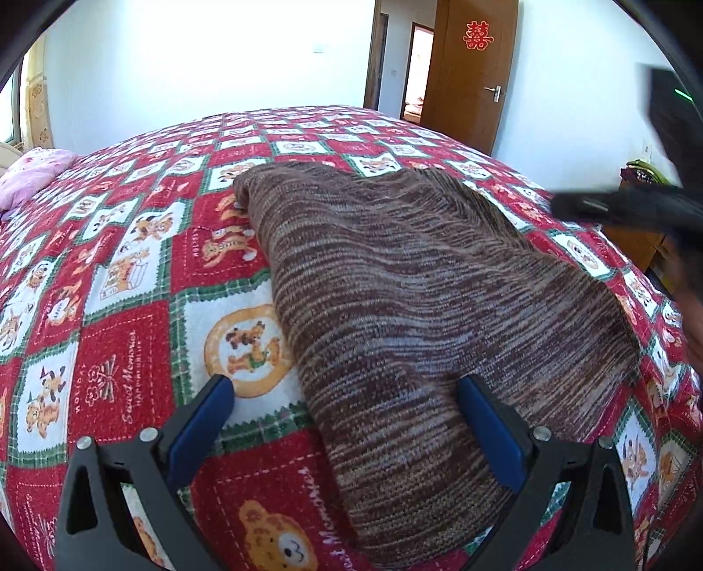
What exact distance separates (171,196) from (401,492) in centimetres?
33.8

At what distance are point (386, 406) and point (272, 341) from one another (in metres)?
0.071

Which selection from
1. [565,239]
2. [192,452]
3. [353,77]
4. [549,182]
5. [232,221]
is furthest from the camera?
[353,77]

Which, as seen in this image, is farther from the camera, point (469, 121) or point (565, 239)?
point (469, 121)

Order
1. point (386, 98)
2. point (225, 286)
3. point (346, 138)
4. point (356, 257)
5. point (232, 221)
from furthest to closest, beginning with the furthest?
point (386, 98) → point (346, 138) → point (232, 221) → point (225, 286) → point (356, 257)

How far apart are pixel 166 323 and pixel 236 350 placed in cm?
5.1

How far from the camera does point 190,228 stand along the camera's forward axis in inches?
7.92

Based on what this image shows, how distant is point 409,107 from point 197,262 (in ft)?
15.704

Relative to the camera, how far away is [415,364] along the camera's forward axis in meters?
0.101

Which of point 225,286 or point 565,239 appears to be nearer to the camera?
point 225,286

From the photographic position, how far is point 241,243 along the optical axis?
7.44 inches

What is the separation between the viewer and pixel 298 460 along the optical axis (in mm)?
93

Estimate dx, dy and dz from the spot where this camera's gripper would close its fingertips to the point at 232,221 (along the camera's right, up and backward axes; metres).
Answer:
(-0.095, 0.102, -0.080)

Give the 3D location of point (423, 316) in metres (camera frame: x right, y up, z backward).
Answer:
(0.036, -0.007, -0.118)

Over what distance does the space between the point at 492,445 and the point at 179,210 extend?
30.0cm

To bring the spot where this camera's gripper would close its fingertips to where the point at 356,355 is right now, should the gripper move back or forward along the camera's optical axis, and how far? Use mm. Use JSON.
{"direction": "back", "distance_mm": 35}

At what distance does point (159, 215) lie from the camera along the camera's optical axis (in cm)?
22.0

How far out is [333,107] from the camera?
914 millimetres

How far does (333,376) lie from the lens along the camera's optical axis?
0.311 feet

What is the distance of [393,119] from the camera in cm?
73.9

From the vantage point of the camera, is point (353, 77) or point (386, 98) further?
point (386, 98)

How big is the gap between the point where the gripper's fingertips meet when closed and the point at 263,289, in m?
0.070

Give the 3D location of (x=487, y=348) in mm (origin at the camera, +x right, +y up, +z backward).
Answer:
(70, -23, -115)

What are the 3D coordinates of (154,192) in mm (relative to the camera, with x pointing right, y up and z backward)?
(-238, 136, -258)

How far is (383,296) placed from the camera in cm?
11.3

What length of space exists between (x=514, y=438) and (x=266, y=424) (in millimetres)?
95

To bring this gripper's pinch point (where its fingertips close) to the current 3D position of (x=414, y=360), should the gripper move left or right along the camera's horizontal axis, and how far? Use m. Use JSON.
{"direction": "right", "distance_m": 0.028}
